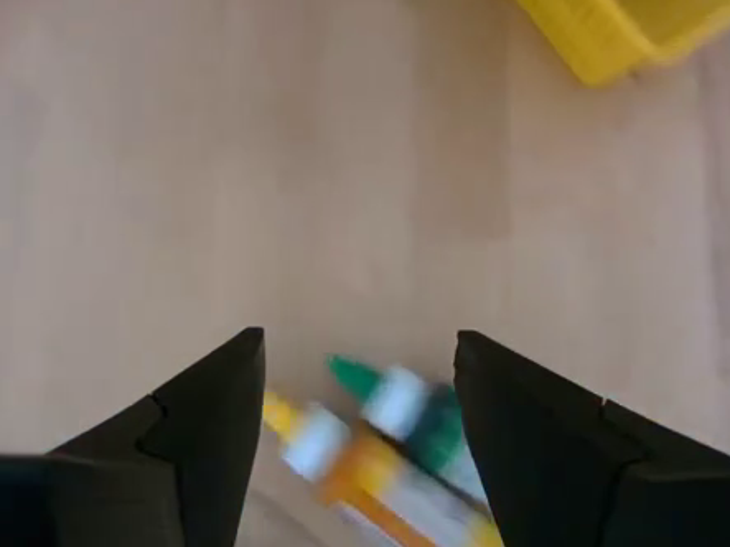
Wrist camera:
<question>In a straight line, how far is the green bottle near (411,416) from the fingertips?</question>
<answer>About 11.5 centimetres.</answer>
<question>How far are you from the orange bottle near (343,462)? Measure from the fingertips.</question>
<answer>About 11.5 centimetres.</answer>
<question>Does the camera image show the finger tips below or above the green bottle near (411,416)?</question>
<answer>Above.</answer>
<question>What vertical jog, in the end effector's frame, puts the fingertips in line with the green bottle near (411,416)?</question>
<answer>7.5 centimetres down.</answer>
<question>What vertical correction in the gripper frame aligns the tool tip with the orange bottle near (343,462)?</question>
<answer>9.0 centimetres down.</answer>
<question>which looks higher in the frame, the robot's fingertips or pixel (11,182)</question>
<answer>Pixel (11,182).</answer>
